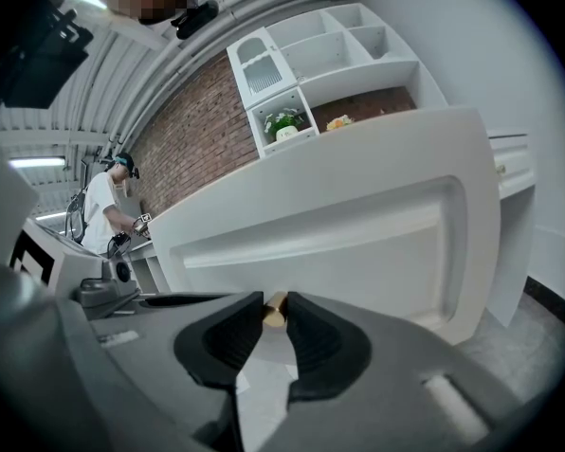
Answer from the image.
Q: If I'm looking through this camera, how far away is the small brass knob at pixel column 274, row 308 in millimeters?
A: 94
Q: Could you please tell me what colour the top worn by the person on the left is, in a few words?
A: It is white
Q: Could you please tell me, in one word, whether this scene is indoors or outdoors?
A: Indoors
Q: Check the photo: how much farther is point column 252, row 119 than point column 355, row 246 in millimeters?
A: 519
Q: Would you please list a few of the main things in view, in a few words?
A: Gripper, white cabinet door, shelves, plant, person
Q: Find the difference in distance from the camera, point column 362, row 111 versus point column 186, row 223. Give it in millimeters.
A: 575
